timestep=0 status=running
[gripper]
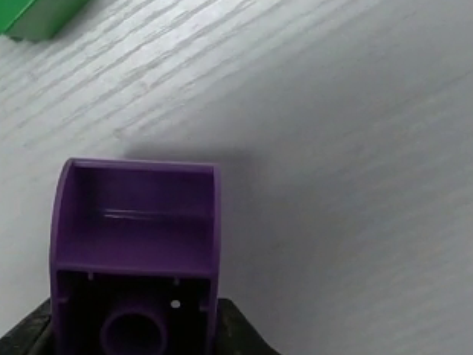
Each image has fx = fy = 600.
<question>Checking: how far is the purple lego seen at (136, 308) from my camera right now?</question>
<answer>0.120 meters</answer>
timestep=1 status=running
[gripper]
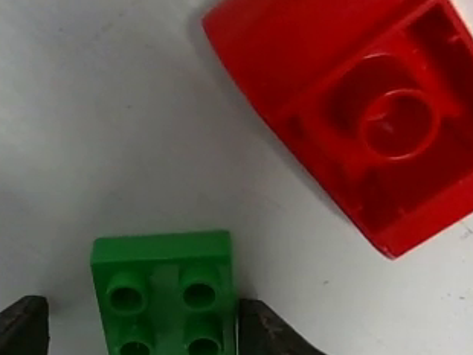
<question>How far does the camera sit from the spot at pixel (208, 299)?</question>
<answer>0.136 meters</answer>
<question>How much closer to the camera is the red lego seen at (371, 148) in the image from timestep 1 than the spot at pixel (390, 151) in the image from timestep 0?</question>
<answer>0.051 meters</answer>
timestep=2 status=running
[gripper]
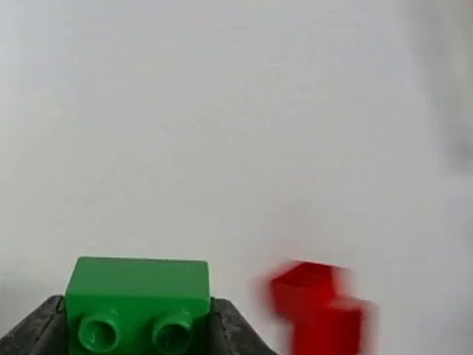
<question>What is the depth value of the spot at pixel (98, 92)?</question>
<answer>0.274 meters</answer>
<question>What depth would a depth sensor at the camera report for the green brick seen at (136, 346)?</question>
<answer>0.127 meters</answer>
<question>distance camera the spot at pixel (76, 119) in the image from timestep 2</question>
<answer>0.265 meters</answer>
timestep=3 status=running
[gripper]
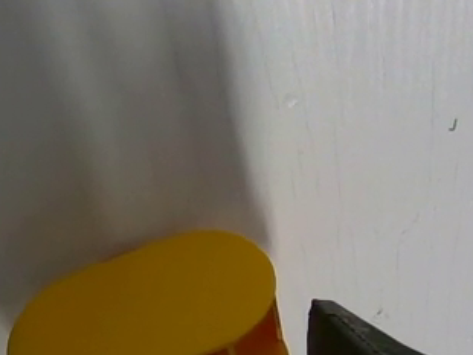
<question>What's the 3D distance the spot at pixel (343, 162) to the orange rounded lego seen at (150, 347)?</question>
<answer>0.074 meters</answer>
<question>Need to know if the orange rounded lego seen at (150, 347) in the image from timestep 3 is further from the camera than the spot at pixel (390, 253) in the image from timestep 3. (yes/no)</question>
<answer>No</answer>
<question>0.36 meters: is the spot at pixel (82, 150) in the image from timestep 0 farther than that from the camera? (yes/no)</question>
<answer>No</answer>
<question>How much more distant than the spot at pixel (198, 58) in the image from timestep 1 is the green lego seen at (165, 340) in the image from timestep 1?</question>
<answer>0.023 meters</answer>
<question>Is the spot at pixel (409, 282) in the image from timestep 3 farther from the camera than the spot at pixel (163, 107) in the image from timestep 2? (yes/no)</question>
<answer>No</answer>
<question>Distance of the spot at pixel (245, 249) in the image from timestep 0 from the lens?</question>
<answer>0.163 meters</answer>
